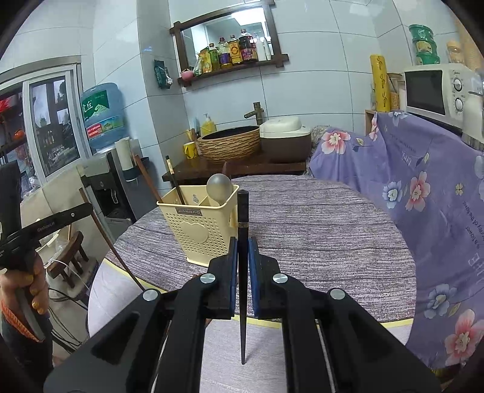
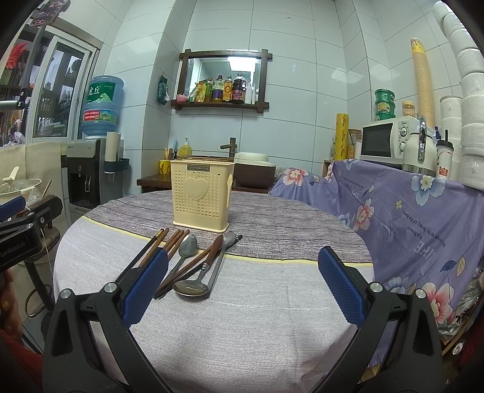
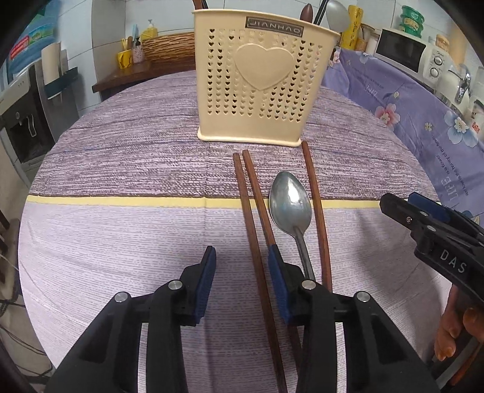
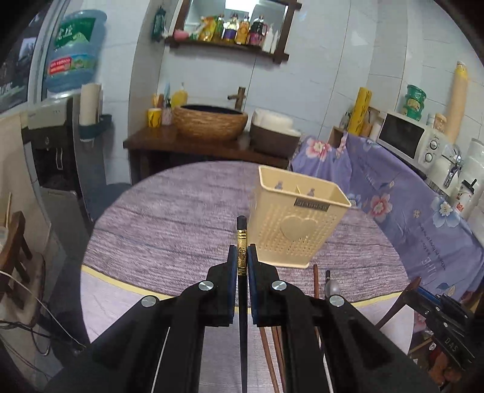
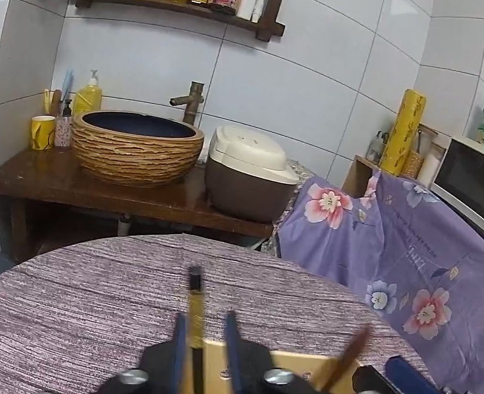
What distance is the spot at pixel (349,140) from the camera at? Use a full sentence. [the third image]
The picture puts the spot at pixel (349,140) at a depth of 26.2 centimetres.

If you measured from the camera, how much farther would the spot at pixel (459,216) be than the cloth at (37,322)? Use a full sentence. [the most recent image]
How much farther the spot at pixel (459,216) is than the cloth at (37,322) from the camera: 51.3 centimetres.

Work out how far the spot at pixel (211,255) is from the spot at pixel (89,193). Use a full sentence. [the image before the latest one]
The actual distance between the spot at pixel (211,255) and the spot at pixel (89,193) is close to 79.0 centimetres.

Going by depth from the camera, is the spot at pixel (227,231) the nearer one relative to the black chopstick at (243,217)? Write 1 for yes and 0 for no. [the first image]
0

